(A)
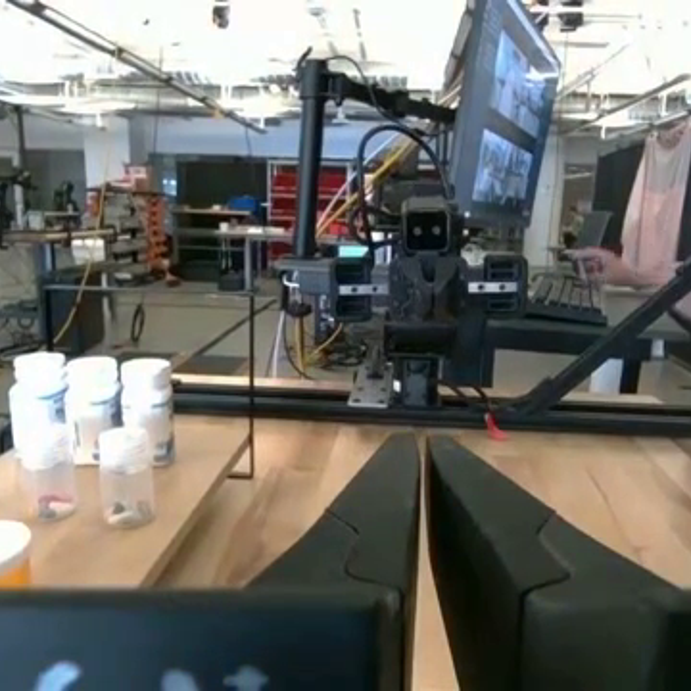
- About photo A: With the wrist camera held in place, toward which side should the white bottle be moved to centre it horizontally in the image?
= right
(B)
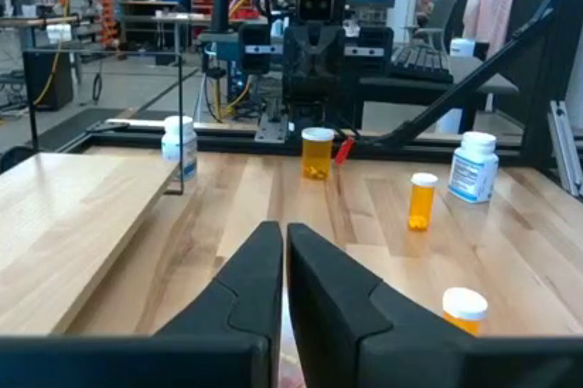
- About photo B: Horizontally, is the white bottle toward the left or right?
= right
